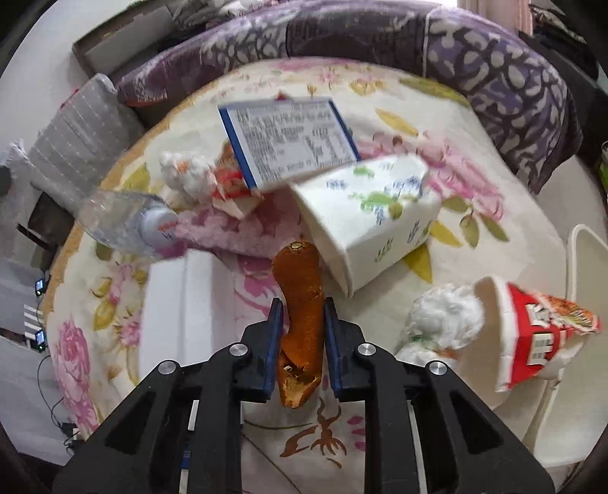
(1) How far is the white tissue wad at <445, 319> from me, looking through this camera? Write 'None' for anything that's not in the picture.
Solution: That's 3.4 inches.
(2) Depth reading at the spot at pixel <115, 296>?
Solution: It's 6.9 inches away.
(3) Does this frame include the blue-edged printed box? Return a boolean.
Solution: true
